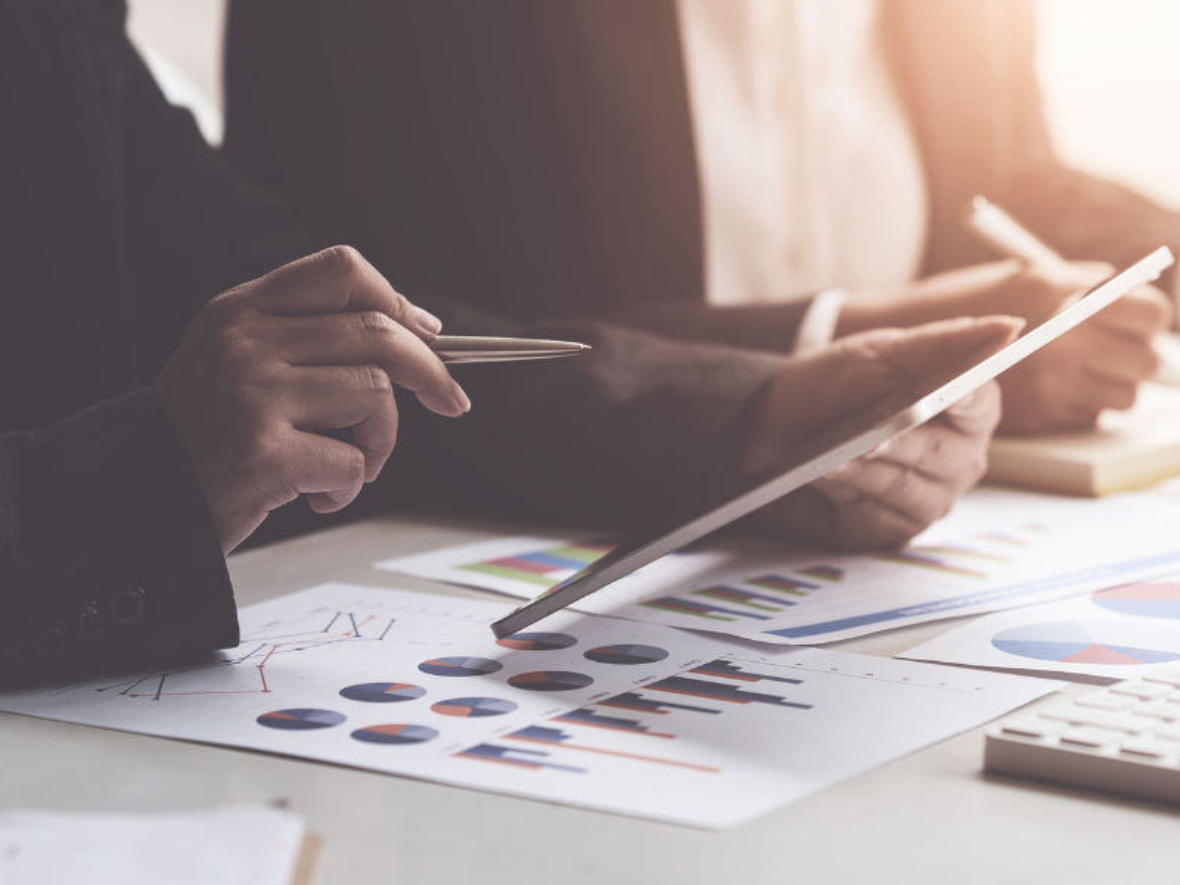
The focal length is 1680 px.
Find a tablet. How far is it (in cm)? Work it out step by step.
Pixel: (826, 449)
Endpoints: (497, 634), (1171, 263)
Span in pixels = √((1171 − 497)² + (634 − 263)²) = 769 px
Actual span ≈ 22.7 cm
Depth = focal length × actual span ÷ span in pixels = 1680 × 22.7 ÷ 769 = 49.6 cm
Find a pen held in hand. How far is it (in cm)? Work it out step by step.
Pixel: (500, 348)
Endpoints: (429, 348), (587, 348)
Span in pixels = 587 − 429 = 158 px
Actual span ≈ 4.9 cm
Depth = focal length × actual span ÷ span in pixels = 1680 × 4.9 ÷ 158 = 52.1 cm
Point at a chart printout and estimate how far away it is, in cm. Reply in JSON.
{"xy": [543, 708], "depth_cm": 45.6}
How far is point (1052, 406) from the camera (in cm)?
78.1
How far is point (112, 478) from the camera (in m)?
0.497
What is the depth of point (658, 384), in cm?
68.4
